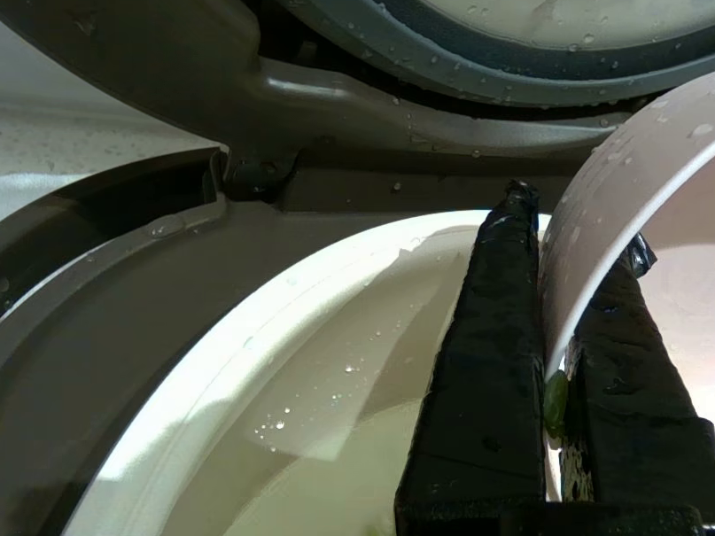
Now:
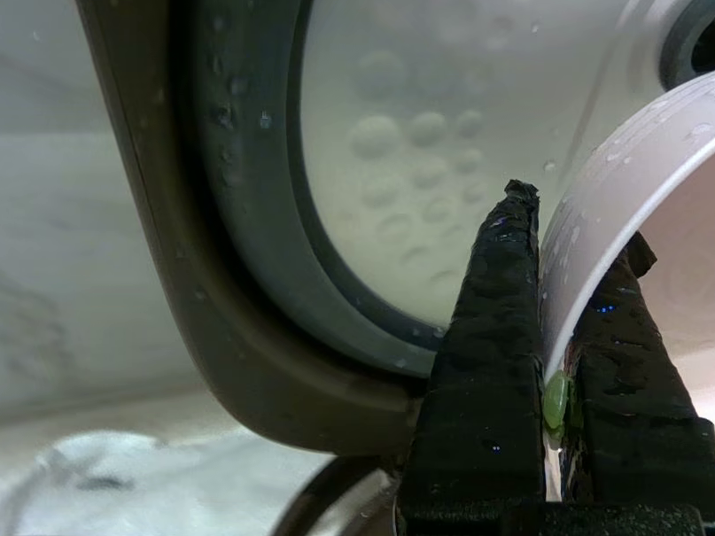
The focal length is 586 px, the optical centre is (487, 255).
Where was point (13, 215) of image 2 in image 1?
out of view
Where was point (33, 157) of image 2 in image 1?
out of view
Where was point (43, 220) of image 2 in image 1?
out of view
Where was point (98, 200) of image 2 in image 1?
out of view
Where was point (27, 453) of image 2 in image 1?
out of view
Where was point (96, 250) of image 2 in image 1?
out of view
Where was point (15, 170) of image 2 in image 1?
out of view
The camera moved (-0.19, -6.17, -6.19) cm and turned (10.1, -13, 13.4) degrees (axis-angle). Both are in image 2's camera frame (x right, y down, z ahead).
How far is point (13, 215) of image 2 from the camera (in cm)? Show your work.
In image 1: out of view, so can't triangulate
Depth: about 31.1 cm
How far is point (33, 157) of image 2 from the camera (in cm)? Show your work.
In image 1: out of view, so can't triangulate
Depth: about 30.2 cm
